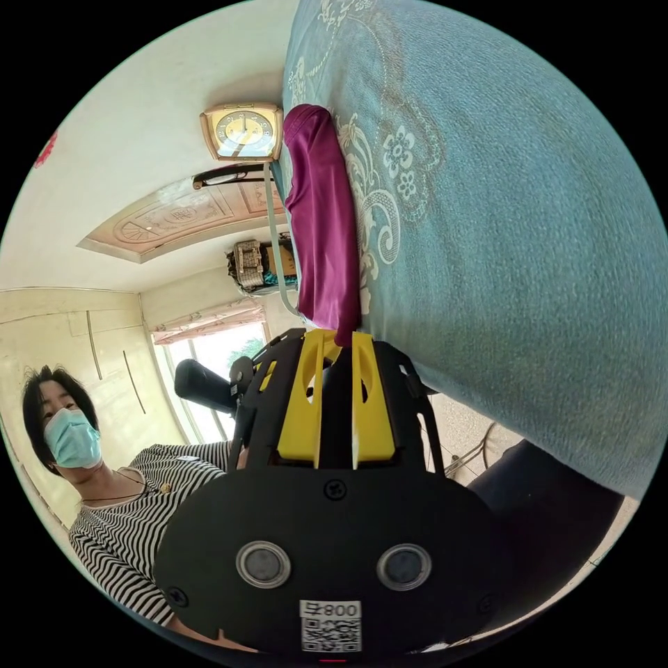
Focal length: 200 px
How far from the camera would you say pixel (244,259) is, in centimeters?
About 209.4 cm.
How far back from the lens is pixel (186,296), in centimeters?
About 267.3 cm.
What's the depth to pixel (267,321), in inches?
About 123.1 in.
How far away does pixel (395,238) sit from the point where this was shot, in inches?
About 5.2 in.
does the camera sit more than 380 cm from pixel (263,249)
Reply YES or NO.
NO.
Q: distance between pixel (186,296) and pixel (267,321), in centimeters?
About 150.4 cm.
